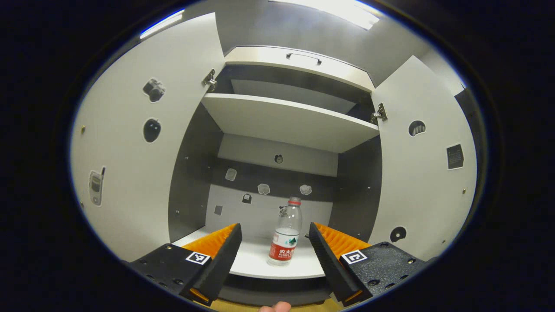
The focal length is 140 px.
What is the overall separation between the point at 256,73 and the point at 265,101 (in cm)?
17.5

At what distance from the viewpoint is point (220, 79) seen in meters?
0.33

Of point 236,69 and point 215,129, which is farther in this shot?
point 215,129

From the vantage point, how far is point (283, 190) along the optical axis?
500 mm

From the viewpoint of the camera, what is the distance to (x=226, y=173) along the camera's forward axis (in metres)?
0.49

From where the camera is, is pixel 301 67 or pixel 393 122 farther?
pixel 301 67

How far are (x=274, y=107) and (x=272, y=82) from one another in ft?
0.58

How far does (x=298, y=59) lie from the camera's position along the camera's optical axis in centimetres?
32.3

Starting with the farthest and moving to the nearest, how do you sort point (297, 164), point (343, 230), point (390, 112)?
1. point (297, 164)
2. point (343, 230)
3. point (390, 112)

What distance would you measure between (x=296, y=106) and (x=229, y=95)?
161 mm

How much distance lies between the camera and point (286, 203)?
1.607ft

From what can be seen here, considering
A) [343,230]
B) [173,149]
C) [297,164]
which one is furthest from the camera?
[297,164]

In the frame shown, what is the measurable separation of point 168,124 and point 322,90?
1.459 feet

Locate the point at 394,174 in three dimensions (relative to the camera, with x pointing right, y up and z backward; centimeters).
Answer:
(26.3, -4.2, -22.5)

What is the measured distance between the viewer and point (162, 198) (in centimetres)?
18.7

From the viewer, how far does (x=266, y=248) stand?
376mm

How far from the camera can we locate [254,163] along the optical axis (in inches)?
20.29

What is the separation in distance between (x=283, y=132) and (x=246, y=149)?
0.574 feet

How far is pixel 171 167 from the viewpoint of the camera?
0.697ft

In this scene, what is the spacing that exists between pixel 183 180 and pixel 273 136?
337mm

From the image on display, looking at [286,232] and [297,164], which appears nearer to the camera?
[286,232]

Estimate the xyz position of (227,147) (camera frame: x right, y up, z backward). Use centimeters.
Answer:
(-19.4, 4.7, -52.1)

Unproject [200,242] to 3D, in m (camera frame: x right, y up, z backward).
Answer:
(-0.067, -0.084, -0.085)
